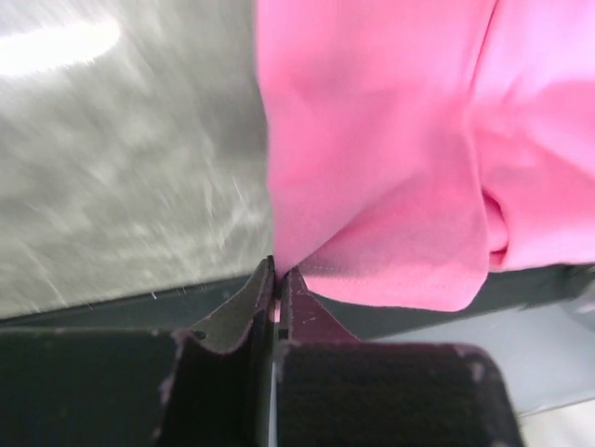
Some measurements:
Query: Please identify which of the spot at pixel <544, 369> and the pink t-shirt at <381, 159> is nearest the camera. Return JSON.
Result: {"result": "pink t-shirt at <381, 159>"}
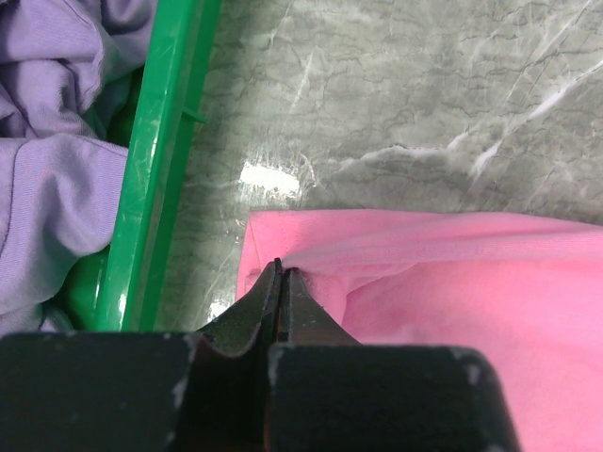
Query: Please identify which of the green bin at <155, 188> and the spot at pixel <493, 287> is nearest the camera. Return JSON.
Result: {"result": "green bin at <155, 188>"}
